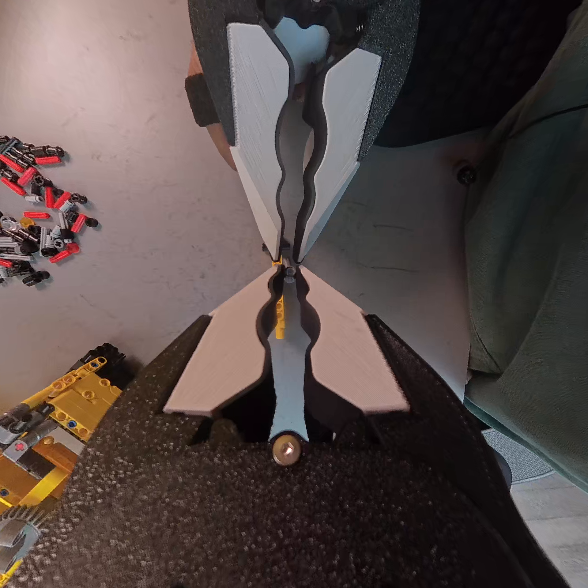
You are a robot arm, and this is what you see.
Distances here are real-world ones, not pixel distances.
Between the spot at pixel 492,401 and the spot at pixel 286,396, the distance is 18.3 cm.
Between the spot at pixel 151,367 and the spot at pixel 251,284, the distance is 5.4 cm.
The spot at pixel 486,360 appears at a camera distance of 22.7 cm.
